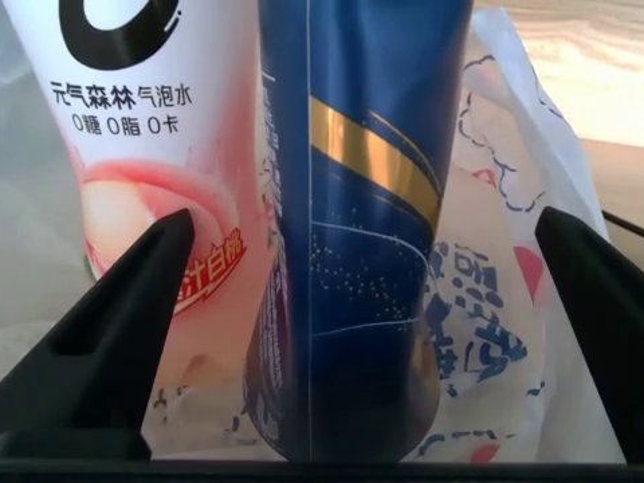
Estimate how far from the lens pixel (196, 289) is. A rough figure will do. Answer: 5 inches.
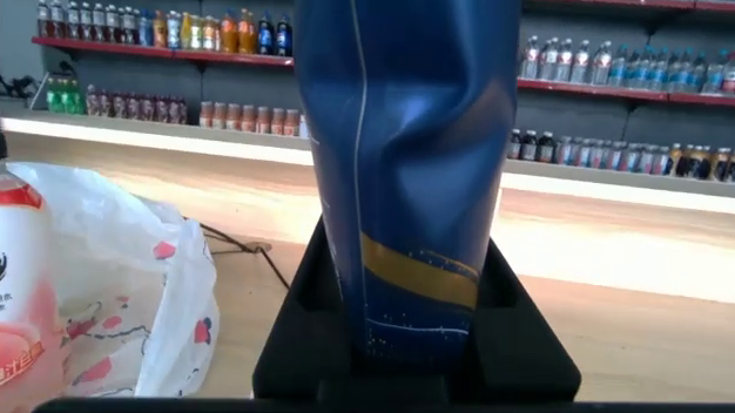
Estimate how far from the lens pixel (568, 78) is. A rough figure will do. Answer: 64 inches.
